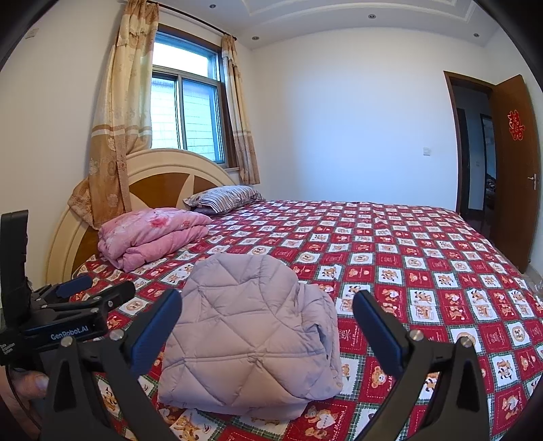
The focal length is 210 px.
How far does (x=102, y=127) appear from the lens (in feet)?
2.597

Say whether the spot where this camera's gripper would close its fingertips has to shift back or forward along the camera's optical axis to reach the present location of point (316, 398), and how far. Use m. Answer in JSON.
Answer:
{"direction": "forward", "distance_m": 0.072}

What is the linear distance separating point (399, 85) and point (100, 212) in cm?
288.6

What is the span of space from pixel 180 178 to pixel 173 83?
0.946 m

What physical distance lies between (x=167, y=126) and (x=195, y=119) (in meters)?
0.353

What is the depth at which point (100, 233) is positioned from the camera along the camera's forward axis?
2.879ft

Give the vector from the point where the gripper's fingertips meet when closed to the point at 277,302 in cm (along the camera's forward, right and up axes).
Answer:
(19.3, 1.9, -7.7)

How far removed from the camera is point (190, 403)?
20.0 cm

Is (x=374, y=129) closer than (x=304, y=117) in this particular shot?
Yes

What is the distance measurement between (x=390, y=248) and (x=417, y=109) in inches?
79.29

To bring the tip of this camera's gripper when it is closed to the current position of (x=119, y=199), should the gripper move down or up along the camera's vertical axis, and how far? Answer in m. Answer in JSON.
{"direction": "up", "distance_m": 0.231}

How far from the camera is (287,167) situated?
7.892 feet

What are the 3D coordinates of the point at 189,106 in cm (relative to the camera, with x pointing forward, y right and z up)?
(158.6, -69.8, 116.6)

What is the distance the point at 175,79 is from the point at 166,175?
96.2 centimetres

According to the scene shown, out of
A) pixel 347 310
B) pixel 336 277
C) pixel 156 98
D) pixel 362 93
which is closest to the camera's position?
pixel 347 310

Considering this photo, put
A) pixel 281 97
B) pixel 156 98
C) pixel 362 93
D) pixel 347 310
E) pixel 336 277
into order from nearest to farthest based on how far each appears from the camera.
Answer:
pixel 347 310, pixel 336 277, pixel 156 98, pixel 362 93, pixel 281 97

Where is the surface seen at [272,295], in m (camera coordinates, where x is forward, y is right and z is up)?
(0.333, 0.012, -0.105)

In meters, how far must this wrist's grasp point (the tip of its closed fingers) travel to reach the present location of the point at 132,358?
0.090

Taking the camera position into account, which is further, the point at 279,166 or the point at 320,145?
the point at 279,166

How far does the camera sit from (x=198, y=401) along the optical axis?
0.197 m

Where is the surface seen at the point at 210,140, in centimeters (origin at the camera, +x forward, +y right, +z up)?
(196.3, -55.8, 94.8)

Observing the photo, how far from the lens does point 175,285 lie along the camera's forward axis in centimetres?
58.9

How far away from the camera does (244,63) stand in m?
1.947

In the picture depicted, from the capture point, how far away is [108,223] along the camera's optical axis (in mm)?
892

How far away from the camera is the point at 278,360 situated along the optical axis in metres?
0.225

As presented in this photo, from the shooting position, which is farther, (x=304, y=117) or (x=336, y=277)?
(x=304, y=117)

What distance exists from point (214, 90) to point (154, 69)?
80.6 centimetres
